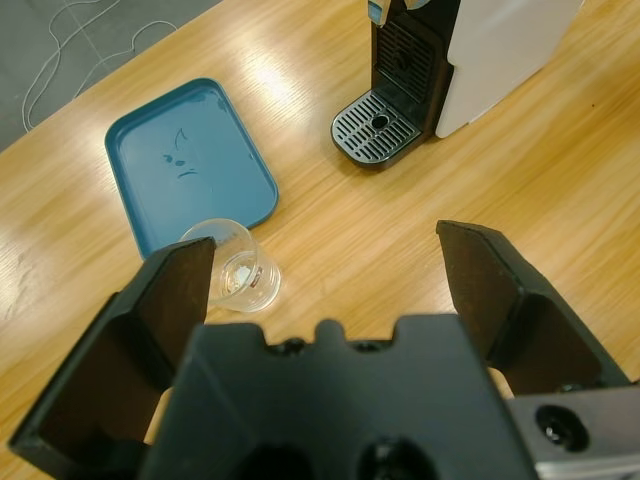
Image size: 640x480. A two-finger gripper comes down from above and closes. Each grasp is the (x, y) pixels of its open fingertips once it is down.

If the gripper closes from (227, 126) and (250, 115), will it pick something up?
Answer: Yes

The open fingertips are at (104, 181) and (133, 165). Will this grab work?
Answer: Yes

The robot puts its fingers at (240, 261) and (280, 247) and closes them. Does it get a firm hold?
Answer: Yes

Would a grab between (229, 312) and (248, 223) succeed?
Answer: Yes

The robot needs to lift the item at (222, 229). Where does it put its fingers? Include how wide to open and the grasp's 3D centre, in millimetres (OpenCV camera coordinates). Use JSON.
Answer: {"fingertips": [[245, 261], [279, 253]], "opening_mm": 31, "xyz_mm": [-58, -2, 269]}

